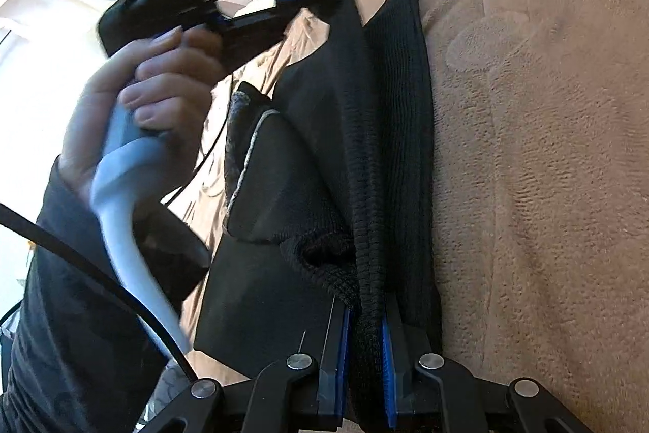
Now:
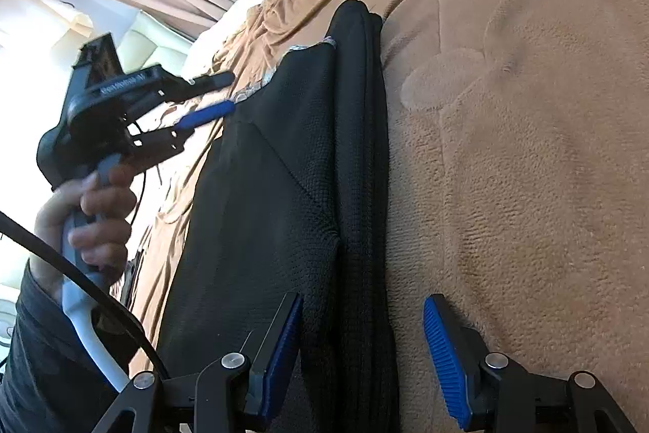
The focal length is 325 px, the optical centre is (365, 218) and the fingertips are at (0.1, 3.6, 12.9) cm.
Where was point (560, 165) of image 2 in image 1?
[612, 126]
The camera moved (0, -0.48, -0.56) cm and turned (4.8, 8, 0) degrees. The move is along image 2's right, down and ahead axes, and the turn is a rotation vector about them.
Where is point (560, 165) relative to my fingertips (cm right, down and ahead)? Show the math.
Same point in image 1: (612, 126)
Lens distortion: too large to triangulate
Depth by eye ≈ 11.5 cm
Right of the camera ≈ 8.1 cm
Down from the camera ≈ -2.2 cm
From the fingertips = (right, down, depth) - fingertips = (8.1, -2.2, 11.5) - (0.1, 3.6, 12.9) = (8.0, -5.8, -1.4) cm
Between the fingers? no
